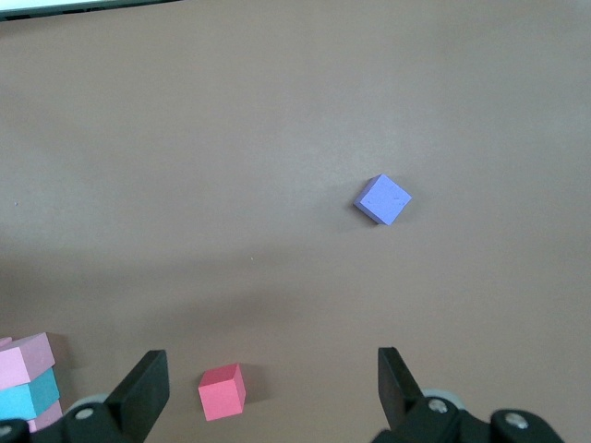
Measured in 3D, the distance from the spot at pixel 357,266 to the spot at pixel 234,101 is 35.5 centimeters.
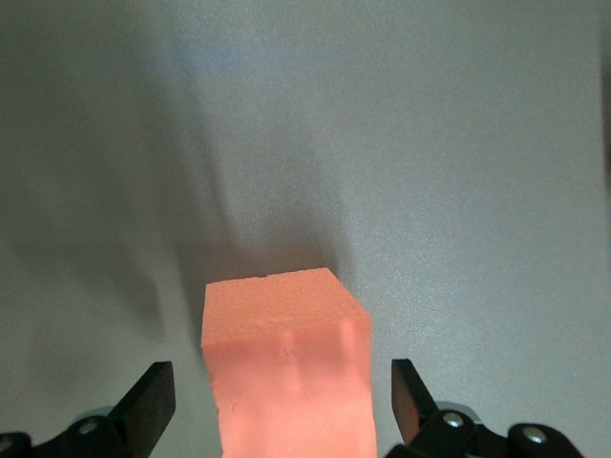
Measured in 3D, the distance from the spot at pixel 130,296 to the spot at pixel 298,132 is 11.7 centimeters.
